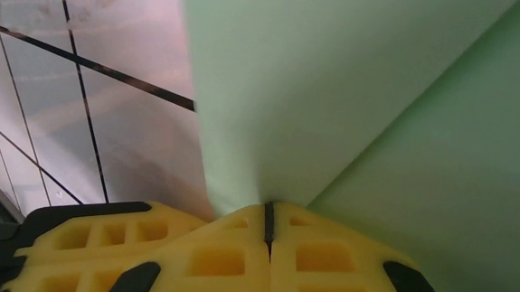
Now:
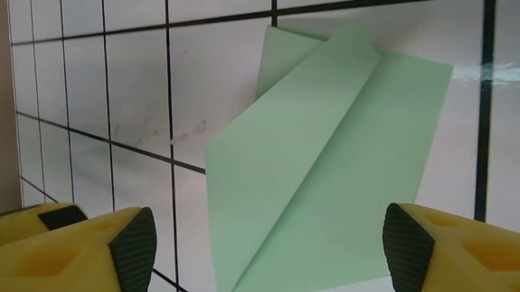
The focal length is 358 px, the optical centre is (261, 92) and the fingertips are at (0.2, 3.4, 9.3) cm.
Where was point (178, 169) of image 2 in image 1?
[86, 72]
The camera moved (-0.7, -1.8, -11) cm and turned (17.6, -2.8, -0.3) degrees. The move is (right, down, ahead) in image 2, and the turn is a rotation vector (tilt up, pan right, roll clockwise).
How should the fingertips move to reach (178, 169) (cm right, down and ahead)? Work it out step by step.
Match in image 1: (86, 72)
Lens distortion: small
Without the rotation = (86, 72) rotated by (-17.6, 2.8, 0.3) degrees = (102, 182)
Shift in x = 102 - 178 = -76 px
Pixels from centre = 102 - 261 = -159 px
Depth = (focal length * move right - pixels from centre * move ahead) / shift = (358 * (-0.7) - (-159) * (-11)) / (-76) = (-250.6 - 1749) / (-76) = -1999.6 / (-76) = 26.3 cm
Right of the camera = (x - centre x) * depth / focal length = (178 - 261) * 26.3 / 358 = -6.1 cm
Down from the camera = (y - centre y) * depth / focal length = (169 - 92) * 26.3 / 358 = 5.7 cm
Offset = (right, down, depth) - fingertips = (-6.1, 5.7, 26.3) - (0.2, 3.4, 9.3) = (-6.3, 2.3, 17.0) cm
Would closing now pinch that exact spot? no
